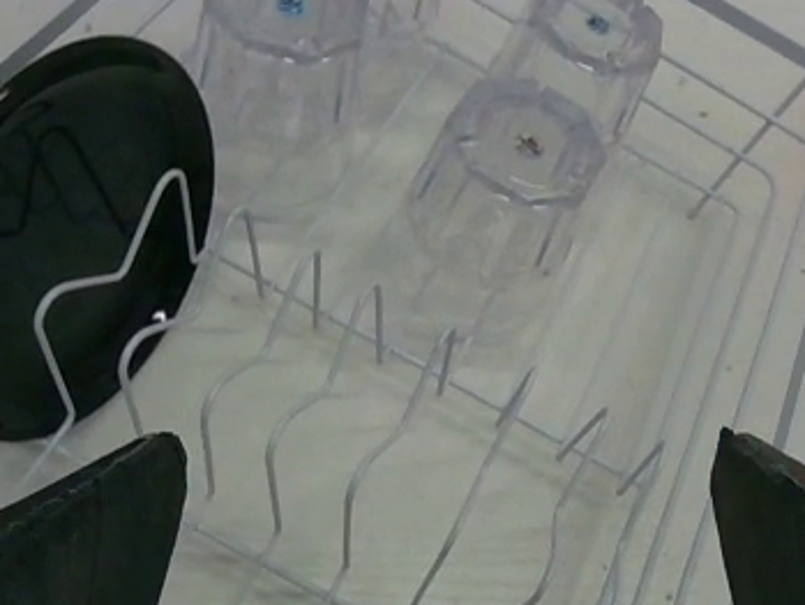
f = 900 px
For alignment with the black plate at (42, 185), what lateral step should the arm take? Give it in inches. Left by 5.5 inches
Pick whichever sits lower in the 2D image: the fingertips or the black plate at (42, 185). The fingertips
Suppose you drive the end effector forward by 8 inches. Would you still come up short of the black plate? No
